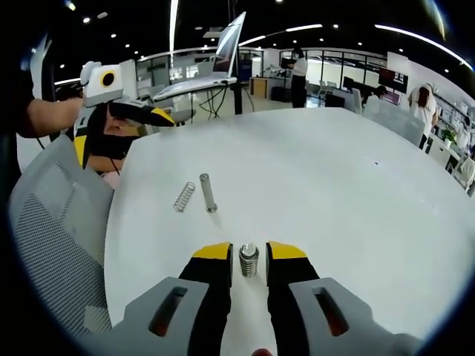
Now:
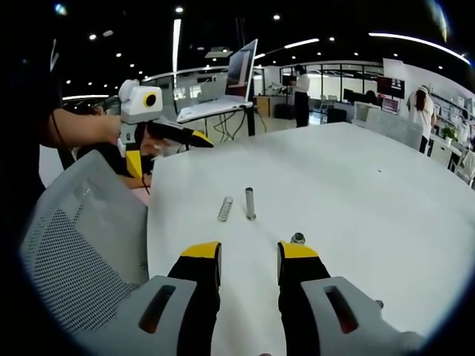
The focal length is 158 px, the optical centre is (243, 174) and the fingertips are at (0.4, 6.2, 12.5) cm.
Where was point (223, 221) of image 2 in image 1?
[180, 211]
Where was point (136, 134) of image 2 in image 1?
[91, 117]
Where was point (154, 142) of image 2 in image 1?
[119, 123]
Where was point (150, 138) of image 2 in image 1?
[114, 119]
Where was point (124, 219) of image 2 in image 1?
[89, 205]
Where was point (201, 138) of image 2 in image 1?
[161, 116]
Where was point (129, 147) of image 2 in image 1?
[79, 133]
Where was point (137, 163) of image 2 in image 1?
[80, 149]
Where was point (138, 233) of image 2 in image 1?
[99, 221]
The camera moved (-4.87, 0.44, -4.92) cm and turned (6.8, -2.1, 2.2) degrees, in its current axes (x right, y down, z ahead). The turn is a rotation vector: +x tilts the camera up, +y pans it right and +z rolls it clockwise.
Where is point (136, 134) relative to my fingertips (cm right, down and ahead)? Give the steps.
In image 1: (91, 117)
Lens distortion: too large to triangulate
Estimated depth: about 19.6 cm
Right of the camera: about -16.6 cm
Down from the camera: about -6.2 cm
From the fingertips = (right, down, depth) - fingertips = (-16.6, -6.2, 19.6) - (0.4, 6.2, 12.5) = (-17.0, -12.4, 7.1) cm
Between the fingers? no
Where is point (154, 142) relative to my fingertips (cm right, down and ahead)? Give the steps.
In image 1: (119, 123)
Lens distortion: too large to triangulate
Estimated depth: about 26.3 cm
Right of the camera: about -17.1 cm
Down from the camera: about -6.3 cm
From the fingertips = (right, down, depth) - fingertips = (-17.1, -6.3, 26.3) - (0.4, 6.2, 12.5) = (-17.5, -12.5, 13.8) cm
Between the fingers? no
